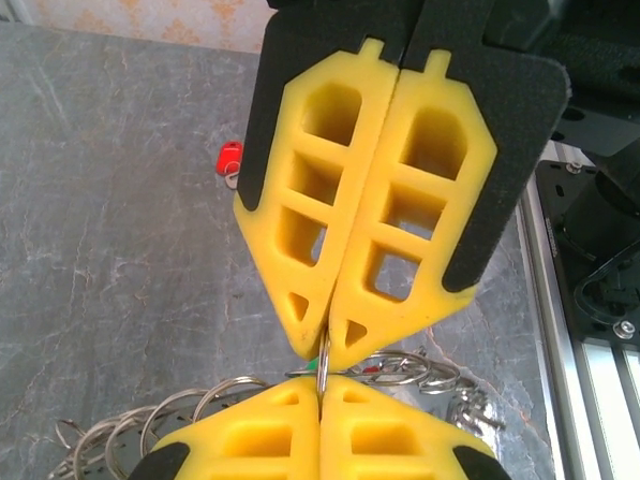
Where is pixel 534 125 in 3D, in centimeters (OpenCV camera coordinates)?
(3.4, -1.8, 6.6)

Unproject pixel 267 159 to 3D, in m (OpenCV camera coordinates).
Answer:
(-0.011, -0.016, 0.085)

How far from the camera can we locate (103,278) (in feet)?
1.09

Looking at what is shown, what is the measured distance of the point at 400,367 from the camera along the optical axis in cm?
28.9

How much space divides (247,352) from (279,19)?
257mm

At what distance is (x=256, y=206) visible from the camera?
0.288 feet

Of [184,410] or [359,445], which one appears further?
[184,410]

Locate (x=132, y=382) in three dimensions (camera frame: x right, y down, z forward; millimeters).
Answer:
(-127, 97, 282)

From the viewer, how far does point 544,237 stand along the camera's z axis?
0.38 meters

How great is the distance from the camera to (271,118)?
0.271ft

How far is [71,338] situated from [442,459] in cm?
31.2

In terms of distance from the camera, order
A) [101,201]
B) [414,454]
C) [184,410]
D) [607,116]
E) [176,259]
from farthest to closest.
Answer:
[101,201], [176,259], [184,410], [607,116], [414,454]

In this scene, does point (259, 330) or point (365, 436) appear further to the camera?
point (259, 330)

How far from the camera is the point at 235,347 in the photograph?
302mm

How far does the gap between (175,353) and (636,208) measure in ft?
1.14

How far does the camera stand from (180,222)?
0.37 m

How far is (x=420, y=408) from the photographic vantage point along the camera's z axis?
0.28 m

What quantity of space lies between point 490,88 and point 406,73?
0.01 metres

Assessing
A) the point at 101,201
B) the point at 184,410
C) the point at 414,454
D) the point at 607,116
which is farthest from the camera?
the point at 101,201

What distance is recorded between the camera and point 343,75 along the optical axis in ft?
0.25

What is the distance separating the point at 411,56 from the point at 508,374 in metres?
0.29

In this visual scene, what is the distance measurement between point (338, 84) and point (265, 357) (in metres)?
0.25
